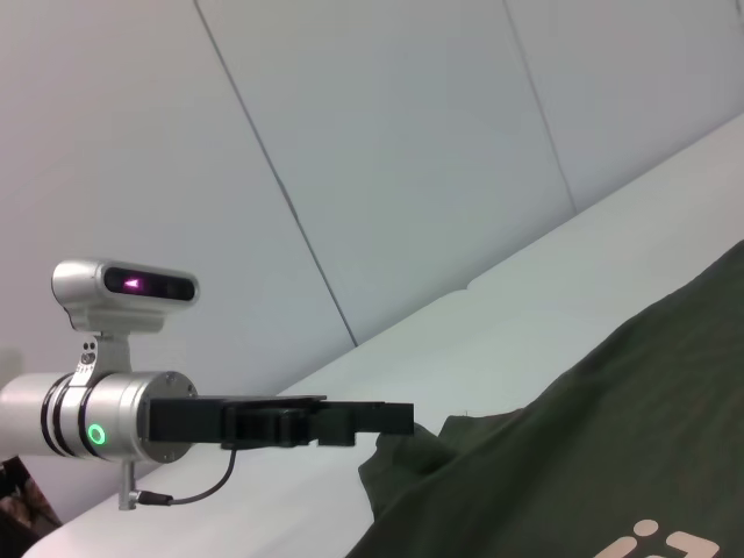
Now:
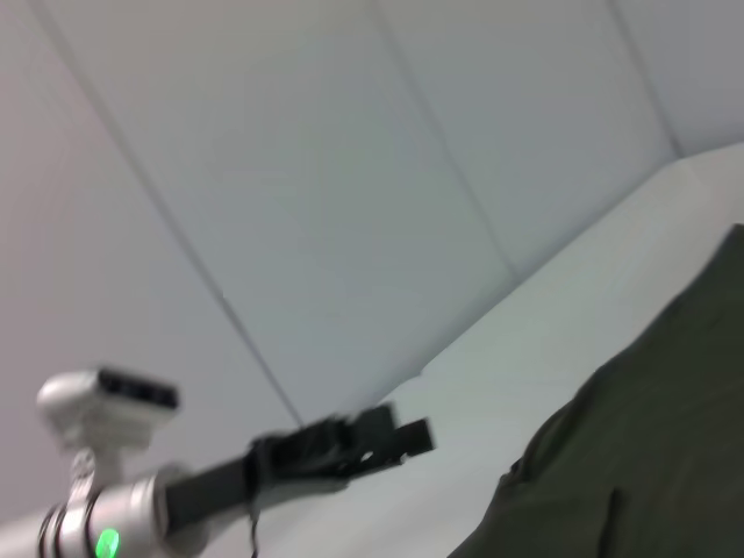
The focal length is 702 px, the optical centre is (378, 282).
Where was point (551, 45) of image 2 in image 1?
out of view
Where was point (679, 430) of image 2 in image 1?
[727, 367]
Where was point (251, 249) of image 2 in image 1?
[316, 142]
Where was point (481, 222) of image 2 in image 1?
[548, 146]
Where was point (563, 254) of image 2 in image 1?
[626, 189]
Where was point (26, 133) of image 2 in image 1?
out of view
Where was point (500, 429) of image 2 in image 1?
[542, 347]
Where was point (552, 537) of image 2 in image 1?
[586, 448]
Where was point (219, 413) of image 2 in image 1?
[267, 298]
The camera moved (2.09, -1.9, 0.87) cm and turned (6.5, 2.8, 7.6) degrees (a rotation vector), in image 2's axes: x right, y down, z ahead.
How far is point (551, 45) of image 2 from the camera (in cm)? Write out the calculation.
Match in image 1: out of view, so can't triangulate
Estimated depth: about 106.6 cm
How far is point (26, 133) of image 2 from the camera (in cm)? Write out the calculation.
Match in image 1: out of view, so can't triangulate
Estimated depth: about 75.2 cm
